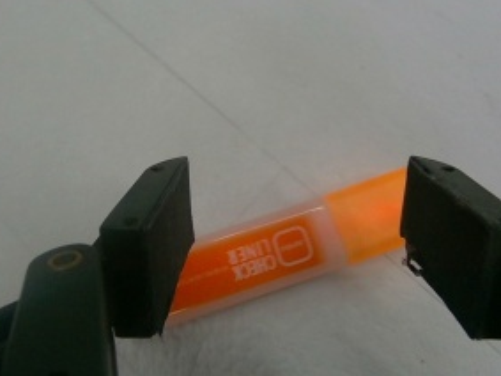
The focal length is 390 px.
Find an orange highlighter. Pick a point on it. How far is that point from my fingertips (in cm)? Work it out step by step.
Where the fingertips would meet: at (293, 192), depth ≈ 11.2 cm
Orange highlighter: at (330, 233), depth ≈ 13.4 cm
Ahead = object depth - fingertip depth = 13.4 - 11.2 = 2.2 cm
Right of the fingertips ≈ 1.5 cm
Down from the fingertips ≈ 1.6 cm
Straight-line distance = √(ahead² + right² + down²) = √(2.2² + 1.5² + 1.6²) = 3.1 cm
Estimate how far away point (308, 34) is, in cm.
18.1
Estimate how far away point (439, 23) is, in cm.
18.4
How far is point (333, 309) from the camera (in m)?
0.144
